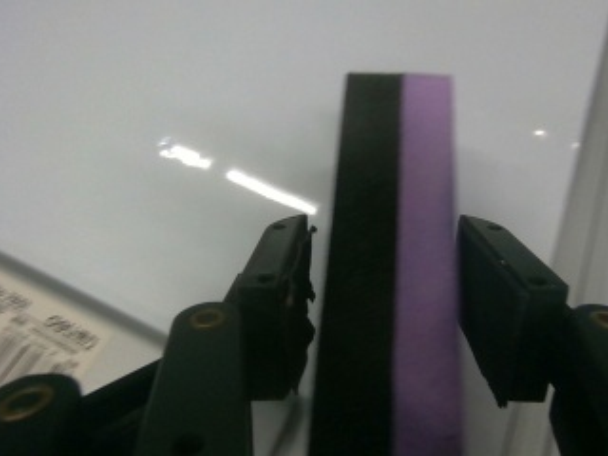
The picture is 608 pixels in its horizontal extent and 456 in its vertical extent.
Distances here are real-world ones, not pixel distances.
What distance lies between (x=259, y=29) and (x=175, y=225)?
0.099 m

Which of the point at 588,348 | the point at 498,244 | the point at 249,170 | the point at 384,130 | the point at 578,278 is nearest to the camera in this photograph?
the point at 588,348

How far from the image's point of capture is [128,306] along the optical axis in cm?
14.1

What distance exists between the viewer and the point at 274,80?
0.175 metres

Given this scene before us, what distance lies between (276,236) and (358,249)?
1.8 centimetres

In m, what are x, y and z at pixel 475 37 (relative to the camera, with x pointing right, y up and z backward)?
(0.077, 0.086, -0.178)

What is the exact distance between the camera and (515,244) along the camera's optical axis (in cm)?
8.1

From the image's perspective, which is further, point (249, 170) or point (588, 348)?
point (249, 170)

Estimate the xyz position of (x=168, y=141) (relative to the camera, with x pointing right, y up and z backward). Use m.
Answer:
(-0.053, 0.034, -0.166)

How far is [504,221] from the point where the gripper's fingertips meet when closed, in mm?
62

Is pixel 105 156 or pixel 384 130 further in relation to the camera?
pixel 105 156

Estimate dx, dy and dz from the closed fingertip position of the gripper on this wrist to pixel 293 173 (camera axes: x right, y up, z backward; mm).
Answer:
(-23, 27, -46)

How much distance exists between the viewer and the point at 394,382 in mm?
75

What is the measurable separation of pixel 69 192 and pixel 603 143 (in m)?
0.204

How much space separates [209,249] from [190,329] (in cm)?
8.2

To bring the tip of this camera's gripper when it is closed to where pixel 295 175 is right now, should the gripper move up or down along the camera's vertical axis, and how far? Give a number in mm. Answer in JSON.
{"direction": "up", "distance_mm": 26}

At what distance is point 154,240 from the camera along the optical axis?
0.493 ft

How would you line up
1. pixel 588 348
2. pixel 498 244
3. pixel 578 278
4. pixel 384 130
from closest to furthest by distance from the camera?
pixel 588 348, pixel 498 244, pixel 384 130, pixel 578 278

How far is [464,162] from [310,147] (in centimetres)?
5.9

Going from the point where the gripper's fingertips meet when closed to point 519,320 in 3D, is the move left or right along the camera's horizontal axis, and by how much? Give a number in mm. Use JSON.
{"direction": "right", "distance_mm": 18}

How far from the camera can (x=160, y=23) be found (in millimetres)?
193

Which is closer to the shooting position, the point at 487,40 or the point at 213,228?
the point at 213,228

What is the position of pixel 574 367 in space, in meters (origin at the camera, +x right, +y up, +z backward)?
(0.041, -0.021, -0.059)

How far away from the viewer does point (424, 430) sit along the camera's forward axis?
0.071 meters

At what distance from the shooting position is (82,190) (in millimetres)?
160

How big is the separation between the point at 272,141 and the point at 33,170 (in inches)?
3.59

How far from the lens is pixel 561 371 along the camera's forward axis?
6.4 centimetres
